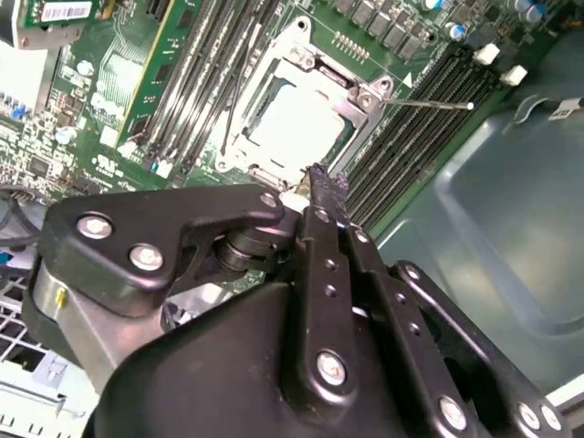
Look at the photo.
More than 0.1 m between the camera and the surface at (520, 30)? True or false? True
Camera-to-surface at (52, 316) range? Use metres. 0.07 m
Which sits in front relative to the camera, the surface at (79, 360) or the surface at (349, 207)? The surface at (79, 360)
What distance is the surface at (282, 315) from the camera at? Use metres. 0.08 m
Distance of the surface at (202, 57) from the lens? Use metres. 0.20 m
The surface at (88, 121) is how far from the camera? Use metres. 0.22 m
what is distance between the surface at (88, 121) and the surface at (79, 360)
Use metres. 0.19 m
